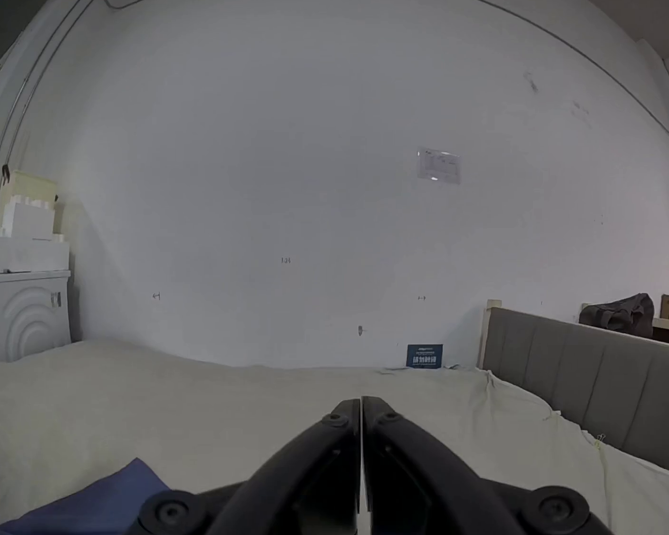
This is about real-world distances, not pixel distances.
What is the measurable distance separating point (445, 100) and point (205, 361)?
5.789ft

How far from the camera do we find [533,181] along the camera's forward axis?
1.204m

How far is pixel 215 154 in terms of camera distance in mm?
1151

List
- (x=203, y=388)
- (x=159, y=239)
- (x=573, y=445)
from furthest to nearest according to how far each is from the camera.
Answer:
1. (x=159, y=239)
2. (x=203, y=388)
3. (x=573, y=445)

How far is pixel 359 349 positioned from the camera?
1158mm

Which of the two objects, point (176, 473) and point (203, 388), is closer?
point (176, 473)

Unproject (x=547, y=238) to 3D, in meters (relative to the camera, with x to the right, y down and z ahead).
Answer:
(1.186, -0.182, 1.201)

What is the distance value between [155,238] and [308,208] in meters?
0.765

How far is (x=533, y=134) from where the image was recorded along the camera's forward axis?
3.972ft

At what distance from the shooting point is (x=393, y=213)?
1.175 m

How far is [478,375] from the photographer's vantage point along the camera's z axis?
946mm

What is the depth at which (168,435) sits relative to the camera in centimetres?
50.0

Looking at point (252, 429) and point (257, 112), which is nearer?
point (252, 429)

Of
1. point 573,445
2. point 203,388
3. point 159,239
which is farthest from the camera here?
point 159,239

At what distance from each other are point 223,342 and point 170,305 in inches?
12.55

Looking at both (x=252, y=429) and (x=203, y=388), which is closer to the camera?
(x=252, y=429)

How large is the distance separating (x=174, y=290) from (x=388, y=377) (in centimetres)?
103.2

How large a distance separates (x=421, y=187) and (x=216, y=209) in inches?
37.23

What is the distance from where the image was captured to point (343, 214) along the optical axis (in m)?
1.169

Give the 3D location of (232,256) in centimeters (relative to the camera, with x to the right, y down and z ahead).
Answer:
(-45.0, -5.2, 114.9)

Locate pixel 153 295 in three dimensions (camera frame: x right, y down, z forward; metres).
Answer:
(-0.883, 0.120, 1.134)

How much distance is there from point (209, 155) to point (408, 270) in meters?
1.079

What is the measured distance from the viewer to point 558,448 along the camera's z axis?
39.3 centimetres
